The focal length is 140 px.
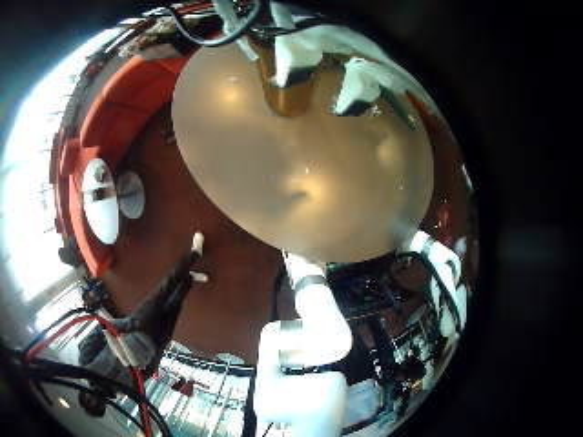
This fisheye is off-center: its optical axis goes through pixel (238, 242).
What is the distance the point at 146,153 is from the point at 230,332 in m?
2.657

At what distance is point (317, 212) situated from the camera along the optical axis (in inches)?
11.55

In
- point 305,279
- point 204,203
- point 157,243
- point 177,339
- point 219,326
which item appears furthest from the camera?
point 177,339

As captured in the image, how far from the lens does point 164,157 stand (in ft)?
3.617

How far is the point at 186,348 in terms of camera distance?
2.765 m

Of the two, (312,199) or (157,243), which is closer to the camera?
(312,199)

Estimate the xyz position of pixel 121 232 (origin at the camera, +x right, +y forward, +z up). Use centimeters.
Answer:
(-173.4, 165.6, 15.4)

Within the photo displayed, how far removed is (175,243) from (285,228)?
1.382 metres

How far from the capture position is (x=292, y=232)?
329 mm

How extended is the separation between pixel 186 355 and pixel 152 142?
14.361 feet

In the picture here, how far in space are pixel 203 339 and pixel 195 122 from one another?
9.939 feet

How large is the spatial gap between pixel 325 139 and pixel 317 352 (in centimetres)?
41.6

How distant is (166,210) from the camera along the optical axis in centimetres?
131.8

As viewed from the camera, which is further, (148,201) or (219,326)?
(219,326)

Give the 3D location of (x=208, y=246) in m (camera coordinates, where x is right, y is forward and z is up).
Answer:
(-0.288, 1.373, -0.045)

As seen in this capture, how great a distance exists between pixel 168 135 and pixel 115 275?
2866 millimetres

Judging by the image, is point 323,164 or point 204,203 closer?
point 323,164

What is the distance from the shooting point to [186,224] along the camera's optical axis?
132.8 cm

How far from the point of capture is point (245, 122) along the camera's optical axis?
0.820ft

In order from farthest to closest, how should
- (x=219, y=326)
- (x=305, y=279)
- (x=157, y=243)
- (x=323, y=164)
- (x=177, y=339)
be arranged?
(x=177, y=339)
(x=219, y=326)
(x=157, y=243)
(x=305, y=279)
(x=323, y=164)

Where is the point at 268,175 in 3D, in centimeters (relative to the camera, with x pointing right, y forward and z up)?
(7.4, 29.1, 15.4)

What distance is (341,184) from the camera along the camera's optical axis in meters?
0.252

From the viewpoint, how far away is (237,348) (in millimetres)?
2121
